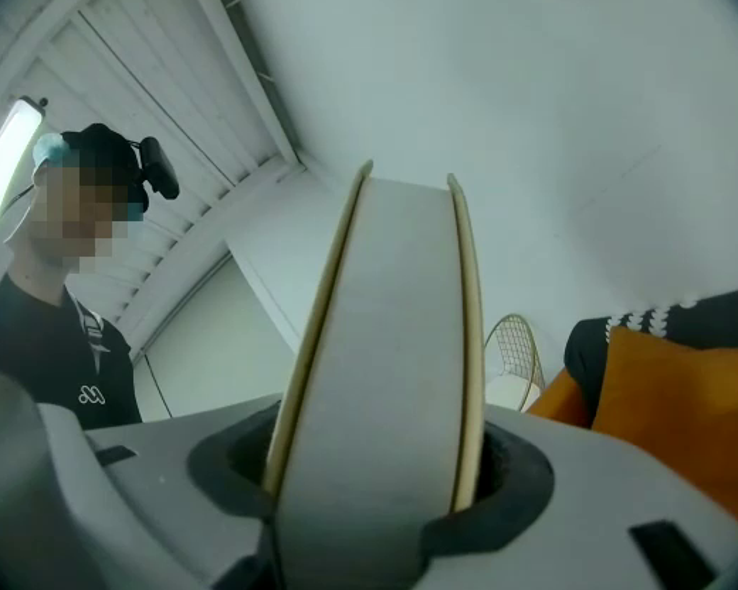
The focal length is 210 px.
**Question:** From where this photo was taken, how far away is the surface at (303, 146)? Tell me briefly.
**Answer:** Close to 171 cm.

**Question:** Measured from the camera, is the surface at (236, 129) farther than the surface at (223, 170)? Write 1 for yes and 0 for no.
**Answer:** 0

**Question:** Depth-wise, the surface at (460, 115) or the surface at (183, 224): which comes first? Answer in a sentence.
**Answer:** That's the surface at (460, 115).

